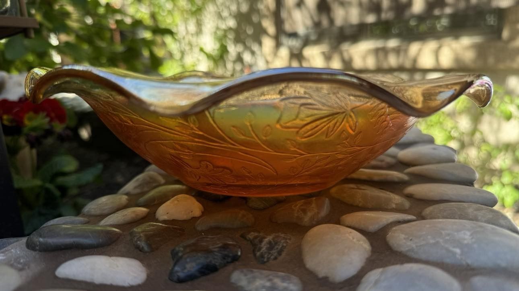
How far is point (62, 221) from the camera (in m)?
0.184
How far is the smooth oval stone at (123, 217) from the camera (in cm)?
18.0
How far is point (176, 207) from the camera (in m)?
0.183
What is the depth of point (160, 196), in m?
0.208
